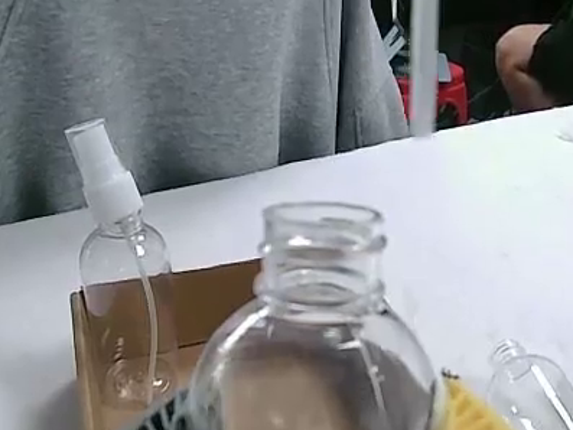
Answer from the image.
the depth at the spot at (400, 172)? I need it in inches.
25.0 inches
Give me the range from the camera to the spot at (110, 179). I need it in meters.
0.306 meters
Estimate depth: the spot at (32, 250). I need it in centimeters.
52.0 centimeters
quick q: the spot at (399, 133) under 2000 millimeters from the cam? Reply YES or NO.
YES
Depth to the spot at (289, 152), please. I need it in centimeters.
65.2 centimeters
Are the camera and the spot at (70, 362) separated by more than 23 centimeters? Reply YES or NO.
YES
